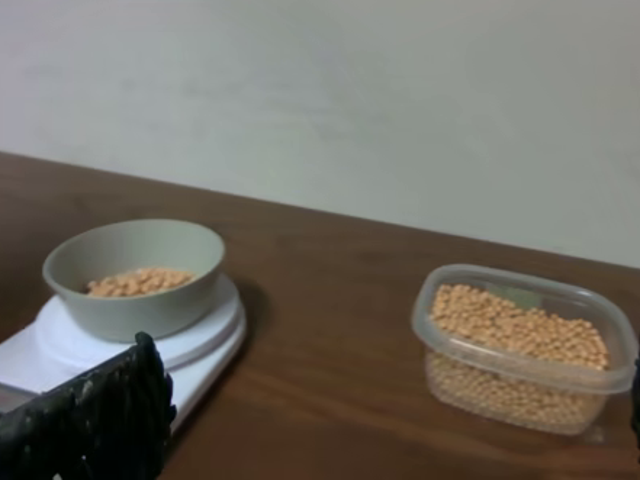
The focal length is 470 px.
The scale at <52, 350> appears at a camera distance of 32.5cm.
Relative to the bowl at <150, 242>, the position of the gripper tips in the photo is lower.
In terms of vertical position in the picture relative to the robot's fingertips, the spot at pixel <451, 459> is further down.
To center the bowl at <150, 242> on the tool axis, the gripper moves 20.9cm to the left and 11.6cm down.
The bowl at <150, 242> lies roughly 37.1cm from the fingertips.
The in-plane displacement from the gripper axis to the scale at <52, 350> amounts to 23.7cm to the left and 14.8cm down.
